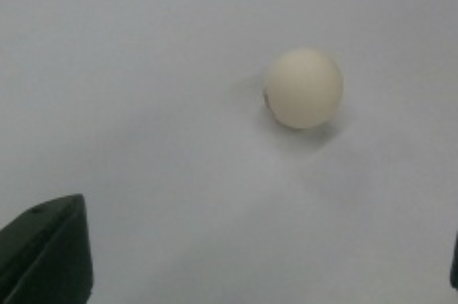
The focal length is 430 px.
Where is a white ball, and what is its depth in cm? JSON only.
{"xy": [303, 93], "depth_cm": 20.4}
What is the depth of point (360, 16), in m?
0.297
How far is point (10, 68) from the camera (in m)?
0.232
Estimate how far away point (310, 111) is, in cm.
20.8
